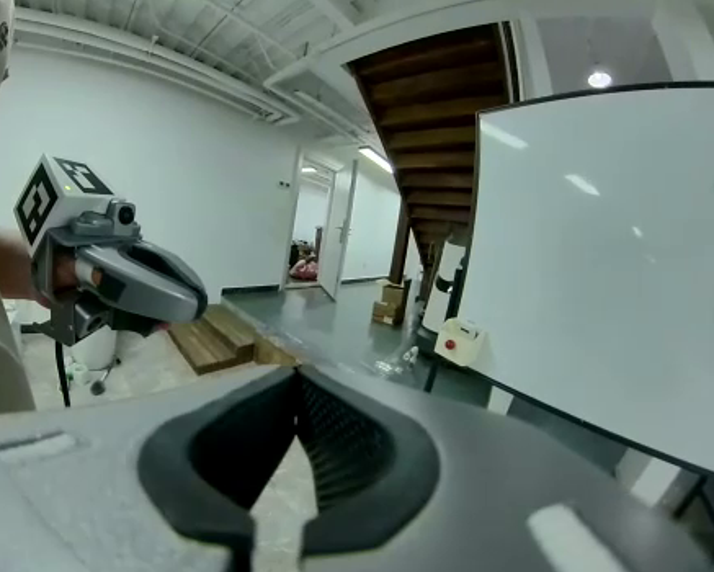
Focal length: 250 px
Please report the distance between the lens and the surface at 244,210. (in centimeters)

That's 257.5 centimeters.

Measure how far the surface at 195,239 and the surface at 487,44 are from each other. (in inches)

Best guess: 120.9 inches.

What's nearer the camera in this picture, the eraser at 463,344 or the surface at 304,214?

Pretty sure it's the eraser at 463,344.

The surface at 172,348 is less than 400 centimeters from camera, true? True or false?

True

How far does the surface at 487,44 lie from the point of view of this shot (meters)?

Roughly 1.196 meters.

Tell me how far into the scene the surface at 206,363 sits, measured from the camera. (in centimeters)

That's 162.5 centimeters.

